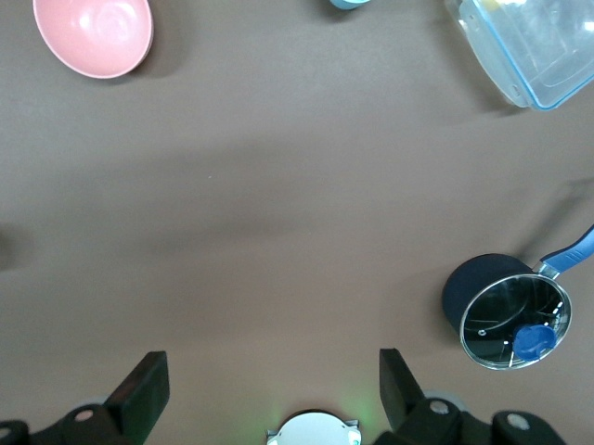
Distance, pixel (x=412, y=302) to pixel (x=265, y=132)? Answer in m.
Straight line: 0.380 meters.
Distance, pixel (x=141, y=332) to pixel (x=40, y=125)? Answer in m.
Straight line: 0.367 meters.
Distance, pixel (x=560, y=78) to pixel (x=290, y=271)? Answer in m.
Straight line: 0.456 meters.
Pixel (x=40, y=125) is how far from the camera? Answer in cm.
Maybe 51.2 centimeters.
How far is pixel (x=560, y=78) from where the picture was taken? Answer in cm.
Approximately 44.8 centimeters.
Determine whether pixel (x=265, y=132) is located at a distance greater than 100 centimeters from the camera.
no
